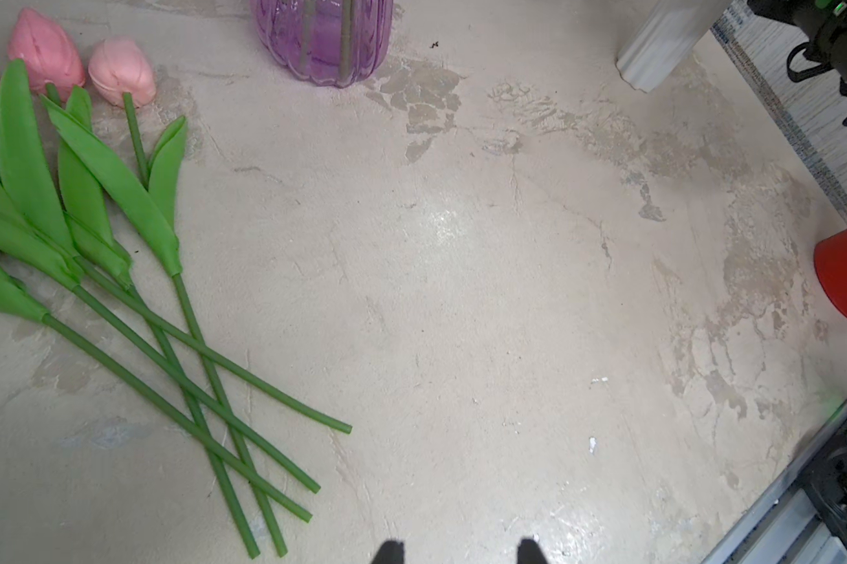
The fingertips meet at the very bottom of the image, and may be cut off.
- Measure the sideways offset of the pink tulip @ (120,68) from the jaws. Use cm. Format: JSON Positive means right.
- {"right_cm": -21.8}
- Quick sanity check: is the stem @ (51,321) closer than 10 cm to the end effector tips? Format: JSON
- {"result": false}
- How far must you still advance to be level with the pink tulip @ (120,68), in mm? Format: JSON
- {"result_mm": 250}
